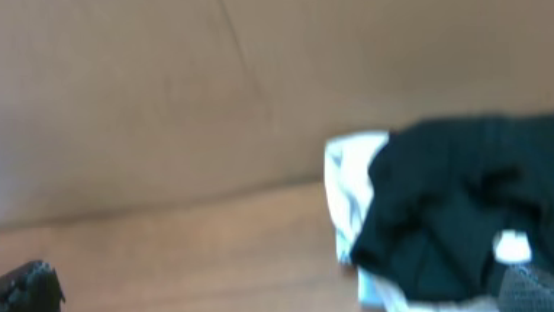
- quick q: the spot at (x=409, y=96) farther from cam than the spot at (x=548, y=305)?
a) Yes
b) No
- a
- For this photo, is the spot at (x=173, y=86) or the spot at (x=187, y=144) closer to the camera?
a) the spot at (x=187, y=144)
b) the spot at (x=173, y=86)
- b
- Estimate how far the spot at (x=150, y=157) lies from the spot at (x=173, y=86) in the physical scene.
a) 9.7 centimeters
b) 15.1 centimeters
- b
